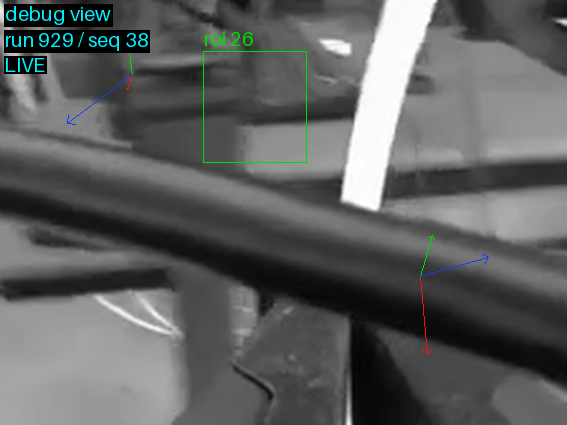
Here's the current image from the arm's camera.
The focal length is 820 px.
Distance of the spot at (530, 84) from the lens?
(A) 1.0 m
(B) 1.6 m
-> (A) 1.0 m
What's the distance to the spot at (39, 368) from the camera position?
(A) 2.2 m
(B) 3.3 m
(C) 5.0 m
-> (A) 2.2 m
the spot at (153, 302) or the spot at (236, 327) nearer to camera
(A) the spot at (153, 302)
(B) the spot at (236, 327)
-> (B) the spot at (236, 327)
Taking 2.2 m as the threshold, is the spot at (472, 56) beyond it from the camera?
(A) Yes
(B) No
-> (B) No
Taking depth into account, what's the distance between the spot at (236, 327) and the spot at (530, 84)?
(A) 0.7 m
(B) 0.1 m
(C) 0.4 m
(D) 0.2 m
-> (A) 0.7 m
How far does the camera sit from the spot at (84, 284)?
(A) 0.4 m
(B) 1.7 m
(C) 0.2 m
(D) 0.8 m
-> (D) 0.8 m
